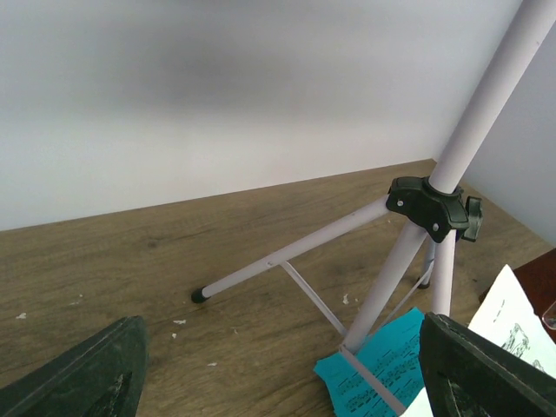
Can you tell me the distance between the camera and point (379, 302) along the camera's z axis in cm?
32.9

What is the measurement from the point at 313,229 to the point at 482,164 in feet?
1.717

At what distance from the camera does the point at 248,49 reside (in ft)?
1.644

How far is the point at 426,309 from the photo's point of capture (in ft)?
1.671

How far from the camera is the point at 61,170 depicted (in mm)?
486

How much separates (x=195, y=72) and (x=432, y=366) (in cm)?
49.3

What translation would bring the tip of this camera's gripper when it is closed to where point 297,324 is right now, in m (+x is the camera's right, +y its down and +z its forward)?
(0.021, 0.117, 0.361)

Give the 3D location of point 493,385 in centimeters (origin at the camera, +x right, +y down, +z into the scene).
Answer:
(3.9, 3.2, 6.3)

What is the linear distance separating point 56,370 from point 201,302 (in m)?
0.410

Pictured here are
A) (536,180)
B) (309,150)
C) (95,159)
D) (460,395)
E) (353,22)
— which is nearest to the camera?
(460,395)

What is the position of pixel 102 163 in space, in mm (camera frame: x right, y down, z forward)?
(-268, -72, 507)

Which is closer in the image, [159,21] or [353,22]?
[159,21]

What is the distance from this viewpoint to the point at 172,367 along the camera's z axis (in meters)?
0.387

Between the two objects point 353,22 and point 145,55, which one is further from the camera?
point 353,22

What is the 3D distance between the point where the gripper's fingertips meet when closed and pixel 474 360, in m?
0.047

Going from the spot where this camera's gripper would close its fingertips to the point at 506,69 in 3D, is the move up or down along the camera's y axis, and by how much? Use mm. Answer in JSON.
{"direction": "up", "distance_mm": 115}

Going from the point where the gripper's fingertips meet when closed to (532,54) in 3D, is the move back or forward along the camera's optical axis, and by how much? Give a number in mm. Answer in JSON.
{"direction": "forward", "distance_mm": 89}

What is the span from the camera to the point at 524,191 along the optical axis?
0.764m

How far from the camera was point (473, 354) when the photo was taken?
68 mm

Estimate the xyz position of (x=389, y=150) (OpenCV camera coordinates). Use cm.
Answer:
(25.5, -14.3, 80.3)

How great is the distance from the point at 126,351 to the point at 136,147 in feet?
1.604

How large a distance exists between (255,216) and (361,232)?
196 millimetres

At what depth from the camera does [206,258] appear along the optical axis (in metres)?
0.519

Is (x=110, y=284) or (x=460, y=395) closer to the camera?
(x=460, y=395)

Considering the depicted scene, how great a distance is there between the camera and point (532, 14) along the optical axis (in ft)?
0.574

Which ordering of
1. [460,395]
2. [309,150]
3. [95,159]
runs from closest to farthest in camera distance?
[460,395], [95,159], [309,150]

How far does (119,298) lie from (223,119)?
31.0cm
